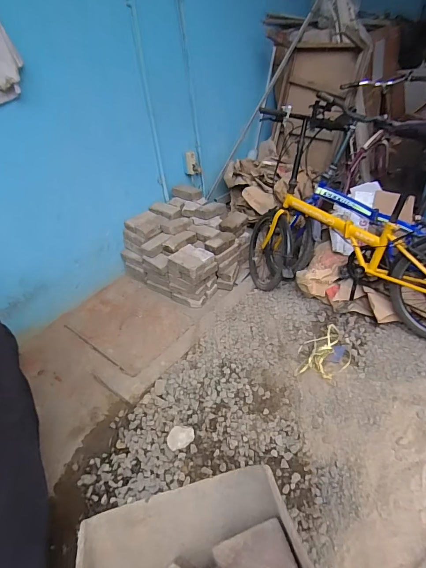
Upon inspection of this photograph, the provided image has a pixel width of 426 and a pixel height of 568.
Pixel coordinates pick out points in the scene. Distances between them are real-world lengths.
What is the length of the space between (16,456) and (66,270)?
4.344 feet

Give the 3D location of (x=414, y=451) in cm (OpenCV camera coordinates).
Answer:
(71.4, 59.5, 124.6)

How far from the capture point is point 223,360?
71.48 inches

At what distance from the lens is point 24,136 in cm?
185.2

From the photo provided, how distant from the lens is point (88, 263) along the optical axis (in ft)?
7.607

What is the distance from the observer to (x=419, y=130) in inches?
53.90

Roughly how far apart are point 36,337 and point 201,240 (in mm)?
1172

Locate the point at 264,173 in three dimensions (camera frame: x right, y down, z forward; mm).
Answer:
(409, -872, 2775)

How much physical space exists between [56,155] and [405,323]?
2084 mm

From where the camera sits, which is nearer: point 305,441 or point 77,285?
point 305,441

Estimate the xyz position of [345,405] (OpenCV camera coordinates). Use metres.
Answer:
(0.564, 0.513, 1.491)

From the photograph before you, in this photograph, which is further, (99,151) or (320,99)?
(99,151)

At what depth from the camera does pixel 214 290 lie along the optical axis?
2334mm

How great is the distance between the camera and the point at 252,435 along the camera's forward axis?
1.496 meters

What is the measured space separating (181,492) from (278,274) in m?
1.567

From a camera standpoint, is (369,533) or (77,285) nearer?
(369,533)

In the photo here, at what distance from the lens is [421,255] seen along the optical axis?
60.03 inches

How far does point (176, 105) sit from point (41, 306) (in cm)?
161.5

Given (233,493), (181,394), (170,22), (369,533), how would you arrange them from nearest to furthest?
(233,493)
(369,533)
(181,394)
(170,22)

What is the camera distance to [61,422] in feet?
5.745

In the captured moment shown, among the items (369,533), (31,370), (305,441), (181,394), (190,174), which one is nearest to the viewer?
(369,533)

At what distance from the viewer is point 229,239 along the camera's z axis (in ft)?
7.632

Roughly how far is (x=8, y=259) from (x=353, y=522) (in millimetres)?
1999
